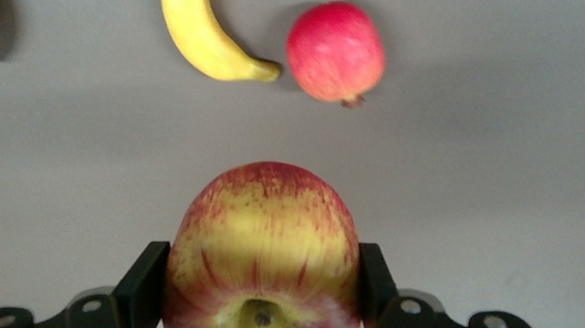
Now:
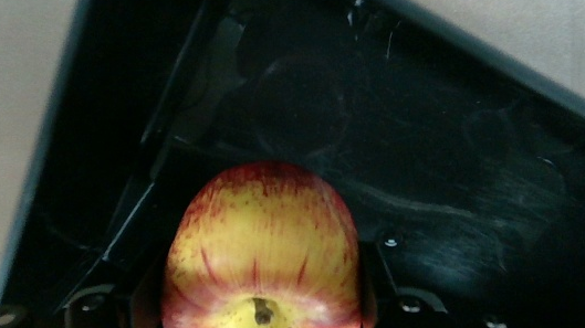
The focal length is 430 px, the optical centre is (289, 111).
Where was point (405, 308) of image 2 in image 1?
on the gripper
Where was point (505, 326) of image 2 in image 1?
on the gripper
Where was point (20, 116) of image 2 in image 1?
hidden
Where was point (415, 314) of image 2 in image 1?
on the gripper
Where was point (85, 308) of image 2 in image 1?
on the gripper
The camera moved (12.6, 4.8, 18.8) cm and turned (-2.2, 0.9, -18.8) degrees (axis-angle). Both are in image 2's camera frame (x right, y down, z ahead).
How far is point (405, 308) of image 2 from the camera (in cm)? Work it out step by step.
In image 1: it moves with the camera, so can't triangulate
Depth ≈ 11.0 cm
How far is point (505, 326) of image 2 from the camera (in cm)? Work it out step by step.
In image 1: it moves with the camera, so can't triangulate
Depth ≈ 10.0 cm
